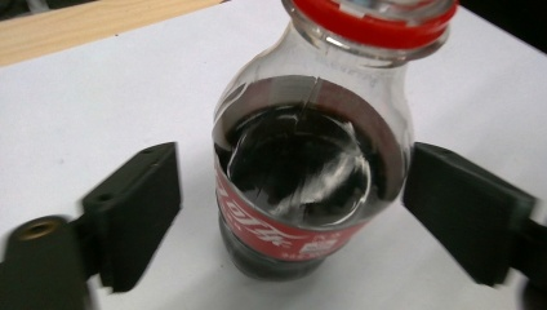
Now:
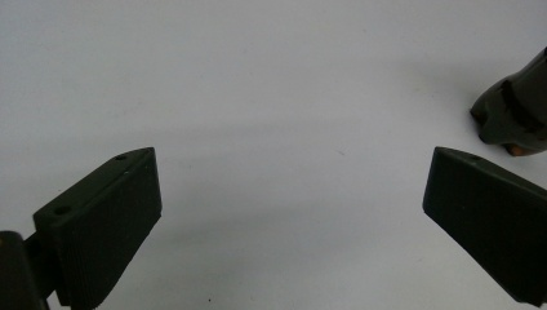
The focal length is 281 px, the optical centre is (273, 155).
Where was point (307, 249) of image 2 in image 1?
out of view
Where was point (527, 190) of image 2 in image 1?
on the gripper
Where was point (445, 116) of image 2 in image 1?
[189, 256]
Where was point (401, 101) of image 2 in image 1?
hidden
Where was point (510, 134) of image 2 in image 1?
[259, 271]
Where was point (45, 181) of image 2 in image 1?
out of view
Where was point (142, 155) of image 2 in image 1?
on the gripper
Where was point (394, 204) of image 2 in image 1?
out of view
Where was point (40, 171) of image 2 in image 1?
out of view
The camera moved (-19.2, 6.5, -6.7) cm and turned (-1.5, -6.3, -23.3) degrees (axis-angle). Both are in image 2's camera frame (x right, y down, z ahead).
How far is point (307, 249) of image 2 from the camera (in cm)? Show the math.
In image 1: out of view, so can't triangulate
Estimated depth: about 15.4 cm
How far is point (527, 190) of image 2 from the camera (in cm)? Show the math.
In image 1: it moves with the camera, so can't triangulate
Estimated depth: about 6.6 cm
